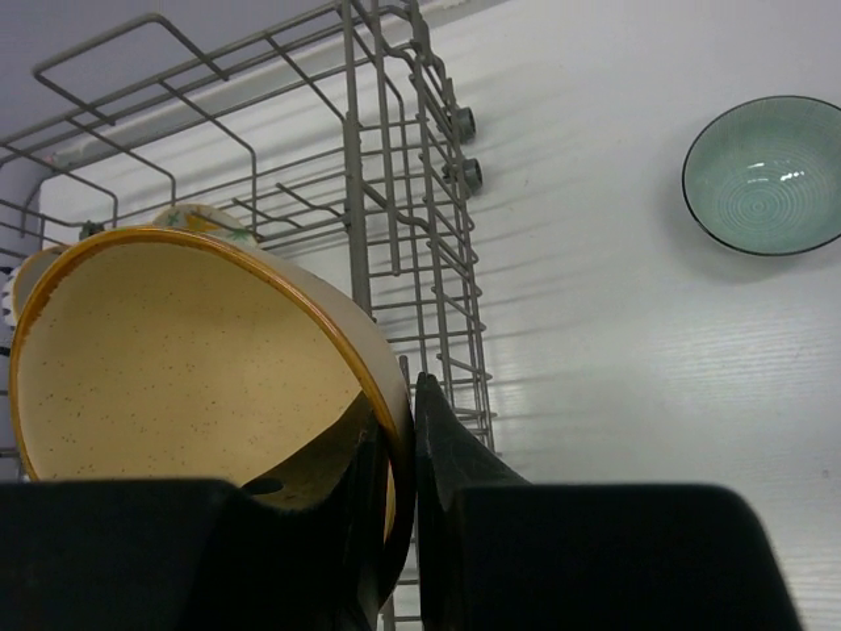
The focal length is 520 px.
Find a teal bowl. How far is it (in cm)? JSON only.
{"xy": [764, 164], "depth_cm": 36.5}
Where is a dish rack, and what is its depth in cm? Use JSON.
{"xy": [305, 151], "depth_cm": 54.4}
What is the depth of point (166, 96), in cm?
44.6
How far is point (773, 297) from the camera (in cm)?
37.6
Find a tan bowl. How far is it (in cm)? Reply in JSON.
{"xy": [176, 351], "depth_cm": 15.8}
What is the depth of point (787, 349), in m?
0.37
